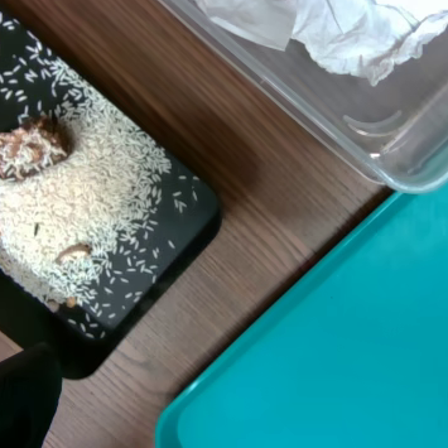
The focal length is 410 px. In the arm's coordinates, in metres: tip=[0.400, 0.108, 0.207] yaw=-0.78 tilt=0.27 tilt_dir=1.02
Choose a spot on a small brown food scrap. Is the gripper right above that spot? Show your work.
Small brown food scrap: at (24, 150)
Going straight down, the gripper lands at: (274, 212)
Error right in the picture ≈ -0.174 m
Error up in the picture ≈ 0.044 m
Picture right, in the arm's axes = (cos(yaw), sin(yaw)) = (cos(-0.78), sin(-0.78)) = (0.711, -0.703)
Picture up, in the arm's axes = (-sin(yaw), cos(yaw)) = (0.703, 0.711)
Move = error right · picture right + error up · picture up = -0.174 · (0.711, -0.703) + 0.044 · (0.703, 0.711) = (-0.093, 0.154) m
Target = tip + move = (0.400, 0.108) + (-0.093, 0.154) = (0.307, 0.262) m
Length of the move = √((-0.093)² + 0.154²) = 0.180 m
Lined up (within 0.02 m)? 0.180 ≥ 0.02, so no
